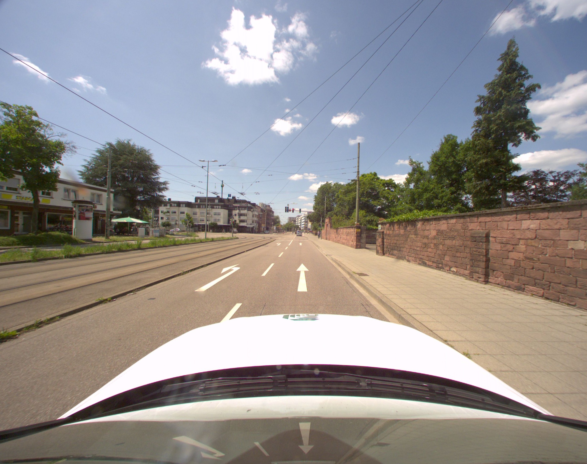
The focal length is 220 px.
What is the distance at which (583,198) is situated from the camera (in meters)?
3.87

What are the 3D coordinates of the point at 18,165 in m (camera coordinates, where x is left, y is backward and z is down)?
(20.44, -16.05, -4.71)

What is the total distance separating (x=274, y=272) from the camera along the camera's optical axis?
26.9 feet

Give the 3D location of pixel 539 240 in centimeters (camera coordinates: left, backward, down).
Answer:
(-510, -463, 20)

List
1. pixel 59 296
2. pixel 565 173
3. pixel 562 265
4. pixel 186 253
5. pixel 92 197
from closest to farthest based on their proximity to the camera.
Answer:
pixel 562 265 < pixel 59 296 < pixel 186 253 < pixel 92 197 < pixel 565 173

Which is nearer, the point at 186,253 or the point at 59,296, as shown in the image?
the point at 59,296

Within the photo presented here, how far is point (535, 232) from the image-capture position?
4.69m

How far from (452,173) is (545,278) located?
110 feet

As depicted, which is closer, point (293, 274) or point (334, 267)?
point (293, 274)

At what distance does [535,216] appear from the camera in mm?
4710

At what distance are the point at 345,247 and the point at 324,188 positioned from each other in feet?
119

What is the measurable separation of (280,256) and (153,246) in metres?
10.6

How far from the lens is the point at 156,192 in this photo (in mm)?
48774

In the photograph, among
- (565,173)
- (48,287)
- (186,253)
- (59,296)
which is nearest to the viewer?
(59,296)

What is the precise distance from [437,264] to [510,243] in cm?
291

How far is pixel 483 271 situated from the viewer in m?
5.88

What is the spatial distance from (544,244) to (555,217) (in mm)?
563

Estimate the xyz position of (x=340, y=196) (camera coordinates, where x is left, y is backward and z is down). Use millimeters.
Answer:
(-8448, -42884, -6614)

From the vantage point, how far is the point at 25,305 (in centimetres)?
437

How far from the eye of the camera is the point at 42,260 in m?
9.51

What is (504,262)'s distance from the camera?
17.7ft

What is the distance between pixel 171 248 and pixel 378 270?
634 inches

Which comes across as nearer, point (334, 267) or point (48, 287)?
point (48, 287)
